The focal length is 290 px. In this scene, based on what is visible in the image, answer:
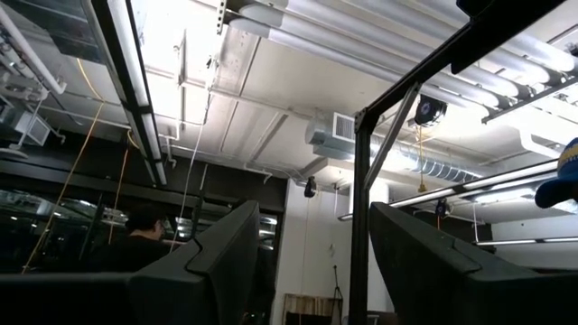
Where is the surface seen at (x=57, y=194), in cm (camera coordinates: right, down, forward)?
(-372.1, 46.4, 461.7)

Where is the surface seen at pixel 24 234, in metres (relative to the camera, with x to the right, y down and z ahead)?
(-3.998, 1.035, 4.357)

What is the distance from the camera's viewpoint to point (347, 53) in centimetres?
181.5

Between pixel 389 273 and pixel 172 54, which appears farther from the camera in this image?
pixel 172 54

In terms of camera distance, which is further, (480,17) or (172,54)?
(172,54)

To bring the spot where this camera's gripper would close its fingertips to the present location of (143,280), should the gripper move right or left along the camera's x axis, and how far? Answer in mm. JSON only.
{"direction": "left", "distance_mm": 29}

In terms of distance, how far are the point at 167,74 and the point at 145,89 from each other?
4.098 feet

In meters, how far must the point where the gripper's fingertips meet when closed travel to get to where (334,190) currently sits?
5.32

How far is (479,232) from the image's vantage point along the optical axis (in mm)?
5542

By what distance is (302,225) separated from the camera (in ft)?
16.55

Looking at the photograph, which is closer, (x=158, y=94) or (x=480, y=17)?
(x=480, y=17)

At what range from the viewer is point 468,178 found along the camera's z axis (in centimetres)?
350.7

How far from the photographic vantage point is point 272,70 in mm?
2802

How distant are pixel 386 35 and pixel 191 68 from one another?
1.98 meters

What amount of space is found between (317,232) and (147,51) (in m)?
3.69

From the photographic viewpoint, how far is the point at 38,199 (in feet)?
14.90

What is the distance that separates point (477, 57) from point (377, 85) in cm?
231.3

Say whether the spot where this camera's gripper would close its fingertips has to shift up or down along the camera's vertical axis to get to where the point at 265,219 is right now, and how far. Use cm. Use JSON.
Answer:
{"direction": "down", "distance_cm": 92.8}

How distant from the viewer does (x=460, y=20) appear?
157.5 cm

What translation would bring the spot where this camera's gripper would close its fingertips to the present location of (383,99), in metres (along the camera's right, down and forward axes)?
(0.236, -0.194, 0.668)

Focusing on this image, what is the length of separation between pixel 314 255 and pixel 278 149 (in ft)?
6.35

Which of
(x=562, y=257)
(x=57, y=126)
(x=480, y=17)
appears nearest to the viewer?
(x=480, y=17)

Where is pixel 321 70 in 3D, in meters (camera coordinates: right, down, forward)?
(0.287, -0.871, 2.693)

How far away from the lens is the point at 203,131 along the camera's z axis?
4.17 metres

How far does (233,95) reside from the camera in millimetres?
3228

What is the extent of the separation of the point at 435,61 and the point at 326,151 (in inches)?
108.33

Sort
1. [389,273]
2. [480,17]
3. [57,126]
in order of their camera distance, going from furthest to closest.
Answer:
[57,126] > [480,17] > [389,273]
